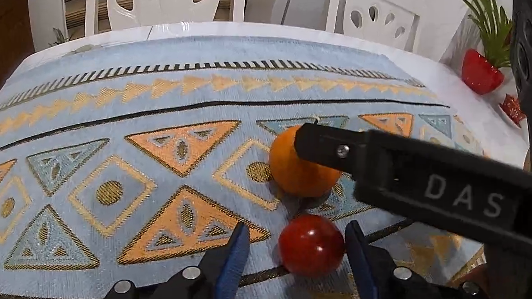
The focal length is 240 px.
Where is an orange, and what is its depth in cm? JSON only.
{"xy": [299, 177], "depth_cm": 13.6}
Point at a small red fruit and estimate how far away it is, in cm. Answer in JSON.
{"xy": [310, 242], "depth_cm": 10.7}
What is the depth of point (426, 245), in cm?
15.7
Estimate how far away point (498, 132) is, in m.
0.435
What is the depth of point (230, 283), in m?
0.083
